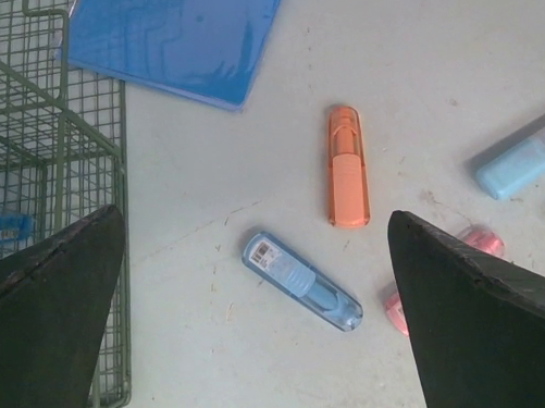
After exchanging the two side halves of this picture, would the left half contain the blue folder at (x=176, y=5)?
Answer: No
Which direction in the camera image, left or right, would you advise sending the gripper so it ends up farther from the blue folder?
Answer: Right
